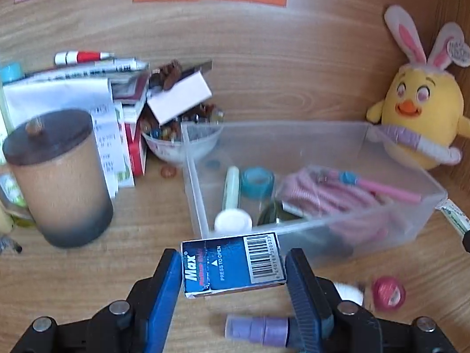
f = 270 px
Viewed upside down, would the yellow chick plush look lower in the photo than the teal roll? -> Yes.
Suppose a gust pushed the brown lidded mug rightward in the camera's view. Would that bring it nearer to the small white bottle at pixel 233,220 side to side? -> Yes.
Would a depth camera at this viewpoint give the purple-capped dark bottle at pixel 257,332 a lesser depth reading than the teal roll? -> Yes.
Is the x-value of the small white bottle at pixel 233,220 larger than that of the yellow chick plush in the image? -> No.
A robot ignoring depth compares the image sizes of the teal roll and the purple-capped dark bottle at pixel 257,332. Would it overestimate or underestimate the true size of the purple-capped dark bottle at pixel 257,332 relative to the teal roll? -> Overestimate.
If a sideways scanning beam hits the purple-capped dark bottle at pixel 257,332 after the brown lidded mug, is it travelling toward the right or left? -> Right.
